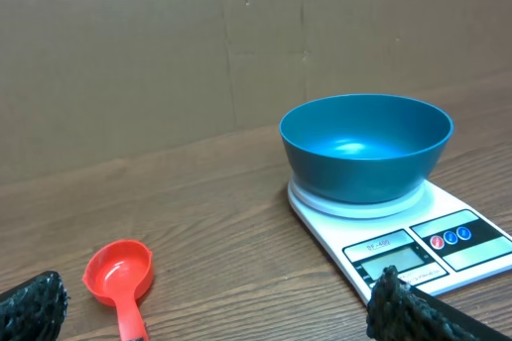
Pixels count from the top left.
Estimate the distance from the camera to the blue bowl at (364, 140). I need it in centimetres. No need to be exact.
41
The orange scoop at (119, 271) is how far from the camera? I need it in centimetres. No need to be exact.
33
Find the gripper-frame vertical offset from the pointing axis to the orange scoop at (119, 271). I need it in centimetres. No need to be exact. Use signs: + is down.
16
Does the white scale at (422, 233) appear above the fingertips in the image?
yes
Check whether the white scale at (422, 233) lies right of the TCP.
yes
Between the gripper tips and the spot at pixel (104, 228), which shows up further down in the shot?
the gripper tips
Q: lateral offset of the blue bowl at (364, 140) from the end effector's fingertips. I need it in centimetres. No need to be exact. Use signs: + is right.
18
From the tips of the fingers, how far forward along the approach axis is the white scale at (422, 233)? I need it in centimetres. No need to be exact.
18
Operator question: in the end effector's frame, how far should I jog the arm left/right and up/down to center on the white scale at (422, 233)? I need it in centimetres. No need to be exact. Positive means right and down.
(19, 11)
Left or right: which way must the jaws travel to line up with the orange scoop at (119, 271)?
left
